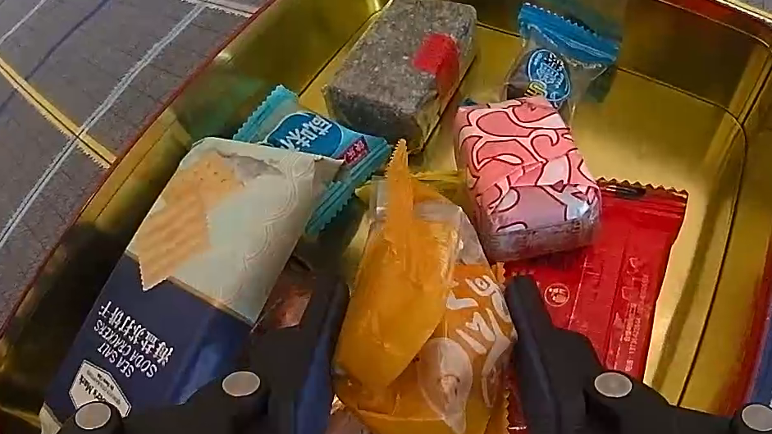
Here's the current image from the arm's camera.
Width across the pink sweet, please. Report lengths in inches.
Answer:
1.2 inches
How far is the pink sweet @ <532, 184> from the red packet @ <600, 291>? Report lengths in inches.
Answer:
About 1.5 inches, straight-line.
